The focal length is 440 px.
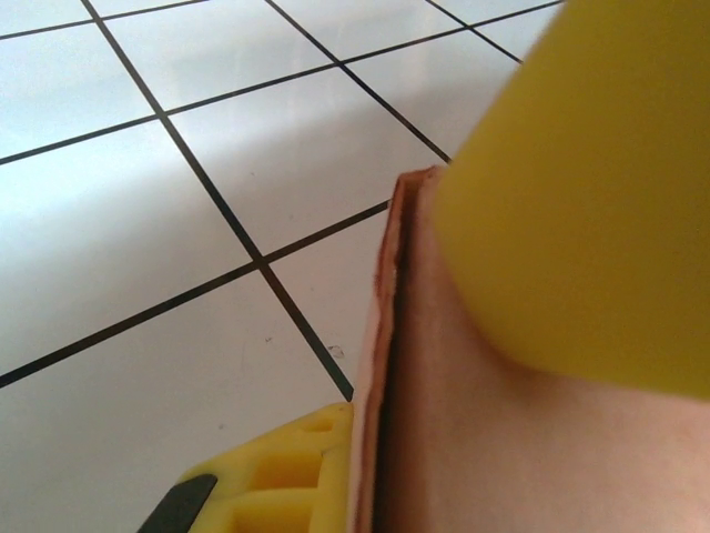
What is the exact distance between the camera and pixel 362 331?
14.7 cm

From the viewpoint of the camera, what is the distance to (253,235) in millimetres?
167

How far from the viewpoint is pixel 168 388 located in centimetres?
13.1

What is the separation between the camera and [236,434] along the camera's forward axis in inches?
4.90

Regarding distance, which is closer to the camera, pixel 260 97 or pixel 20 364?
pixel 20 364

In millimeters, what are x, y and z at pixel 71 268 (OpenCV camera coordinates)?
(-98, 0, 152)

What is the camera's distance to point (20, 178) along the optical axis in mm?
175

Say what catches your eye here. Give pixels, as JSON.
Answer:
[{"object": "standing card wall", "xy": [386, 322]}]

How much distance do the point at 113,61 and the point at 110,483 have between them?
0.208 meters

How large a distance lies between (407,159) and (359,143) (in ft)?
0.077

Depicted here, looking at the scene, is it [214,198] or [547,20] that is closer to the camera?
[214,198]

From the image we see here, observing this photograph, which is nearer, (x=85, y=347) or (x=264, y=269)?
(x=85, y=347)

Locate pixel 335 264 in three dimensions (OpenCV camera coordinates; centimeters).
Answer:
(-0.6, -0.2, 16.2)

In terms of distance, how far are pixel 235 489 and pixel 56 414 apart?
9.3 cm

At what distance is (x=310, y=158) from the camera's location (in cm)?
19.5

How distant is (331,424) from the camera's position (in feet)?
0.269

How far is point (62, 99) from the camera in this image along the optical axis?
20.6cm

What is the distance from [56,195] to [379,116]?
146 millimetres
